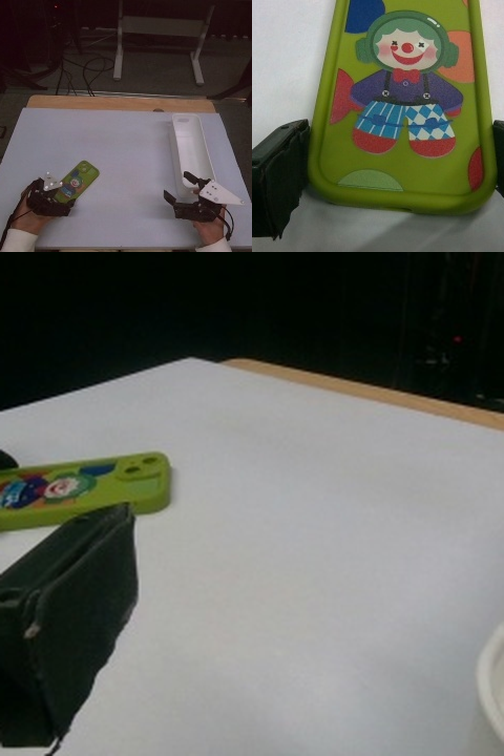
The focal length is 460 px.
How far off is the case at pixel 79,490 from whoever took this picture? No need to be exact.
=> Approximately 35 cm.
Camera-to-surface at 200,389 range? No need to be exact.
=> Approximately 56 cm.
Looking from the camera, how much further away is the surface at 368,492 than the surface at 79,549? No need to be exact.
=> Approximately 26 cm.
